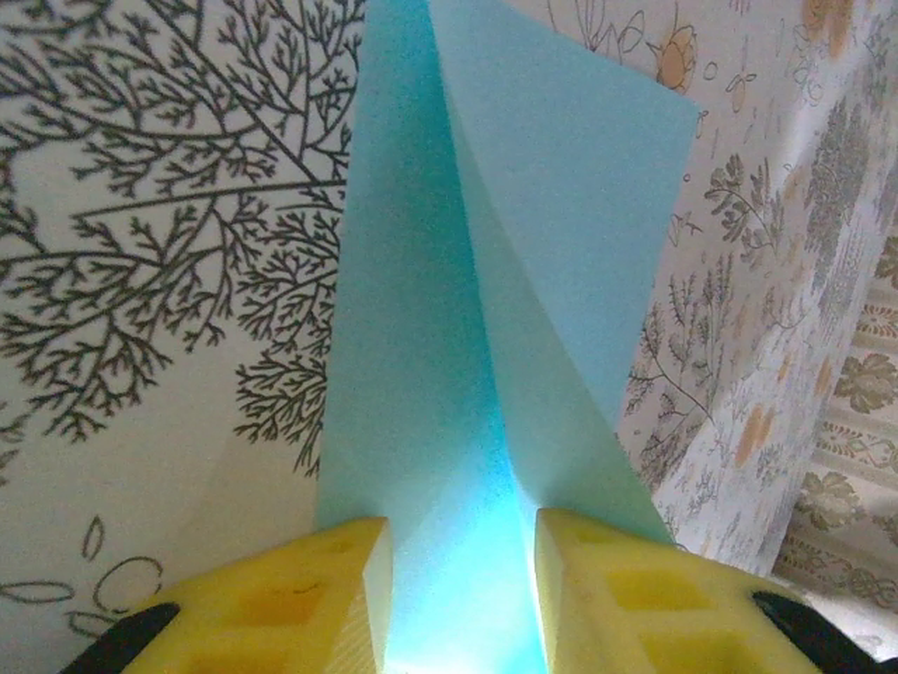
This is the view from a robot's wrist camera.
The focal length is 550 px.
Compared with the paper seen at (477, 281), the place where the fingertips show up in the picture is lower.
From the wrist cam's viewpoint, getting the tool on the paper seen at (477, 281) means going up.
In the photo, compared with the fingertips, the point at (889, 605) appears lower.
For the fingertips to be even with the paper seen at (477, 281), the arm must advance 0.021 meters.
